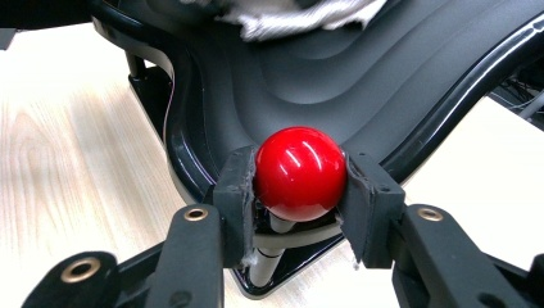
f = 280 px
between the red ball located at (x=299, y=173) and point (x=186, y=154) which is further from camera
point (x=186, y=154)
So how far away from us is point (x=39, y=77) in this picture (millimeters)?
309 millimetres
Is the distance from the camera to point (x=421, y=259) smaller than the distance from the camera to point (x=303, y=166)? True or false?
true
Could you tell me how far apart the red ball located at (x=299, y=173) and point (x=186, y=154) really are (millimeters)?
67 millimetres
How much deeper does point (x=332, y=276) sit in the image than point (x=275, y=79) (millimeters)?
53 millimetres
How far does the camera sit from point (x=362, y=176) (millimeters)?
82 millimetres
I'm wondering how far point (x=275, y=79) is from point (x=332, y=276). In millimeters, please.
157 millimetres
